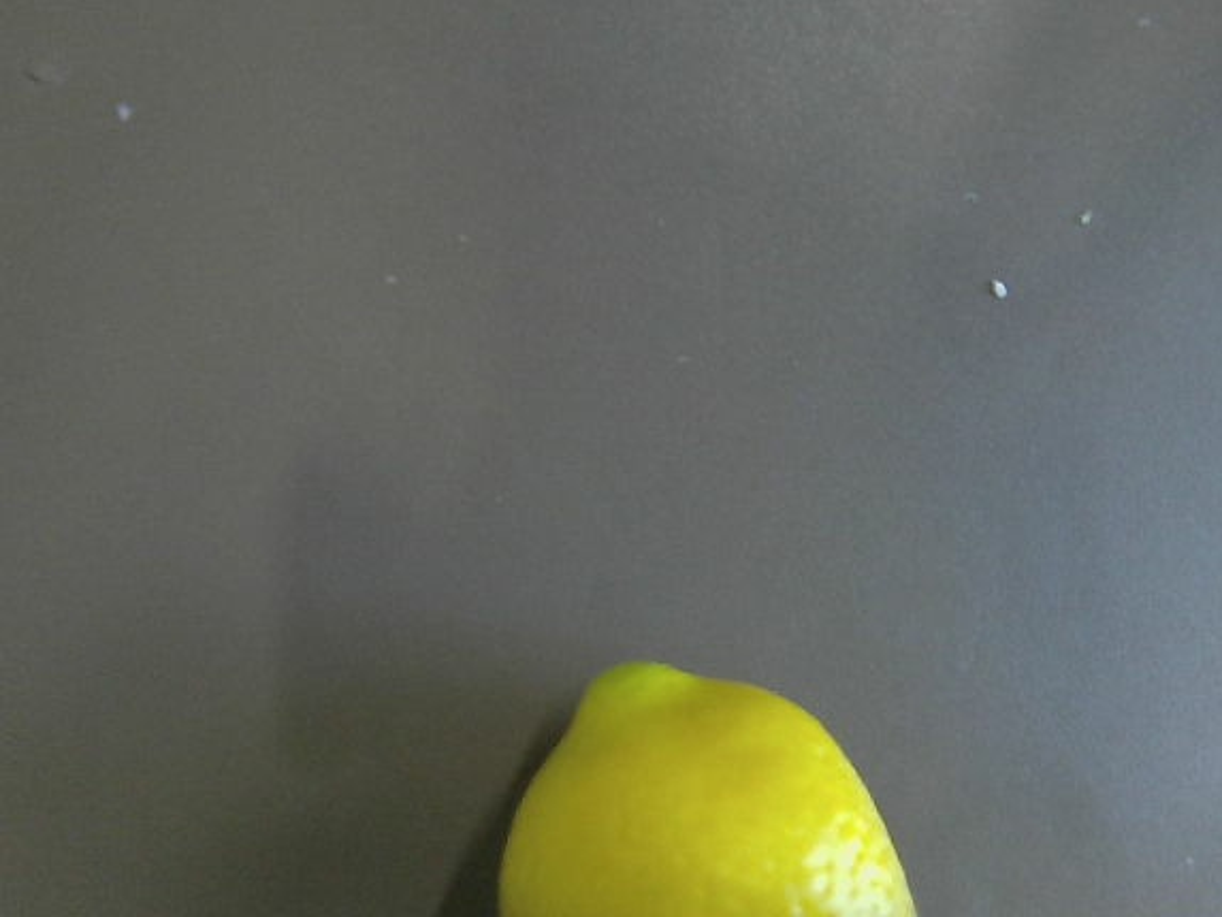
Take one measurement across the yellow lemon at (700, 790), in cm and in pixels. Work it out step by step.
Actual size ≈ 5.1 cm
Opposite edges: (527, 790), (864, 790)
Size in the image = 864 − 527 = 337 px
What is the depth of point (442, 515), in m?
0.182
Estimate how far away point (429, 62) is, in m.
0.183
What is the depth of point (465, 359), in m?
0.183
